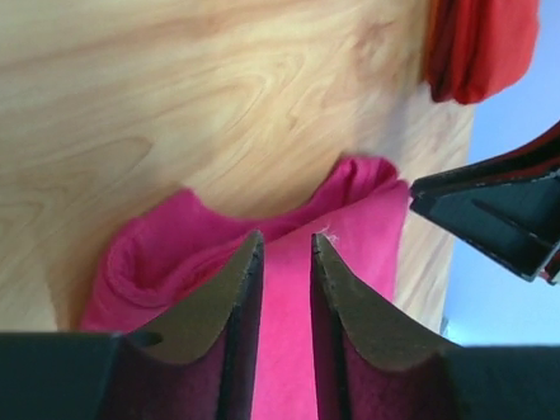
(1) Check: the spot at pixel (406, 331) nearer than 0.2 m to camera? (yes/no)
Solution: Yes.
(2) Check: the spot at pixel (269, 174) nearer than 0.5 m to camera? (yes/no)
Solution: Yes.
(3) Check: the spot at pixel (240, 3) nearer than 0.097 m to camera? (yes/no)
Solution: No.
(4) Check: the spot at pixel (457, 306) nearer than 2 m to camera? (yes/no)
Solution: Yes.
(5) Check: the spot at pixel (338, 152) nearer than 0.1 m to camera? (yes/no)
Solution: No.
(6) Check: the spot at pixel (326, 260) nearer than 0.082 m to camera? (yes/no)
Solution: No.
